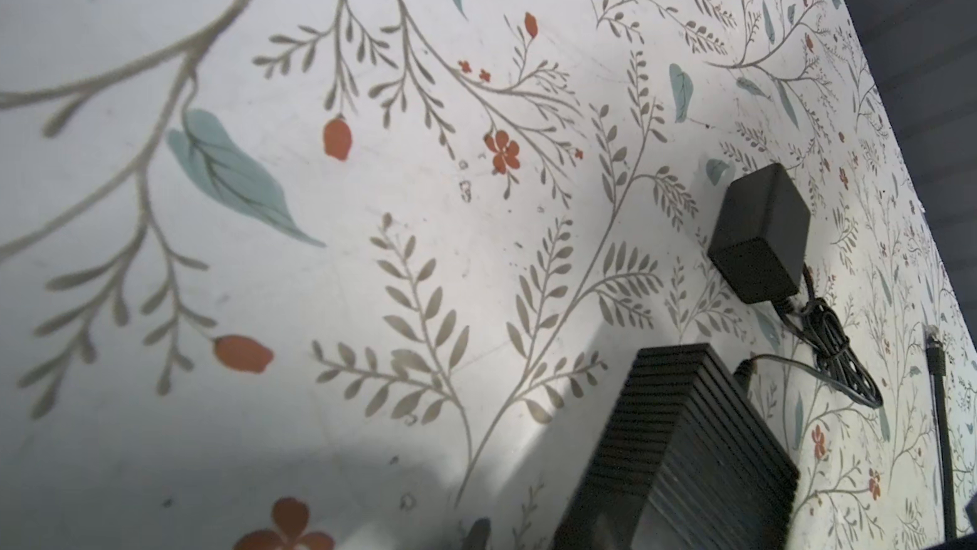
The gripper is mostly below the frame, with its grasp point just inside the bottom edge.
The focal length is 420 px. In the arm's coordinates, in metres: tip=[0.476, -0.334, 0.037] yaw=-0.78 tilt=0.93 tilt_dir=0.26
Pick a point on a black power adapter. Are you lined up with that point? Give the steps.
Black power adapter: at (757, 229)
Where the gripper would land if lowered straight down: (500, 530)
Gap right in the image ~ 0.105 m
Gap up in the image ~ 0.098 m
Image right, in the arm's axes = (cos(yaw), sin(yaw)) = (cos(-0.78), sin(-0.78)) = (0.711, -0.703)
Image up, in the arm's axes = (-sin(yaw), cos(yaw)) = (0.703, 0.711)
Move = gap right * image right + gap up * image up = 0.105 * (0.711, -0.703) + 0.098 * (0.703, 0.711) = (0.144, -0.004) m
Goal = tip + move = (0.476, -0.334) + (0.144, -0.004) = (0.620, -0.338) m
Length of the move = sqrt(0.144**2 + (-0.004)**2) = 0.144 m
Lined up (within 0.02 m)? 0.144 >= 0.02, so no
